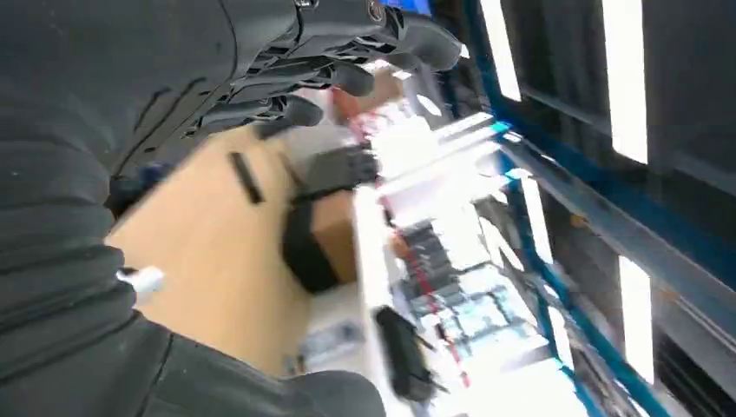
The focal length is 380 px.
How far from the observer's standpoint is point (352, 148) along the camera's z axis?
1.61 meters

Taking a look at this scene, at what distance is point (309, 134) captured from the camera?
5.203 feet

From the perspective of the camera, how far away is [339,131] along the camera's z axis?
163.9 centimetres

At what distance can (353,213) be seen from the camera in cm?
110.8
